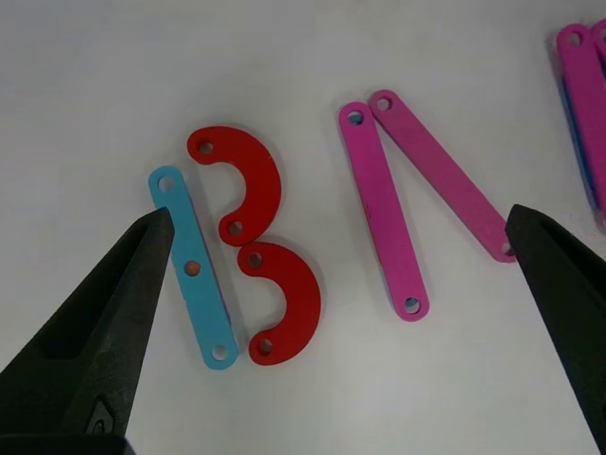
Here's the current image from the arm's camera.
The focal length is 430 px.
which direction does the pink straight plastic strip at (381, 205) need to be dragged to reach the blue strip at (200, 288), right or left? left
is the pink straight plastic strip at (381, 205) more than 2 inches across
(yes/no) no
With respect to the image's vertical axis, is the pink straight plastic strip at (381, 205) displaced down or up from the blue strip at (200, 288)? up
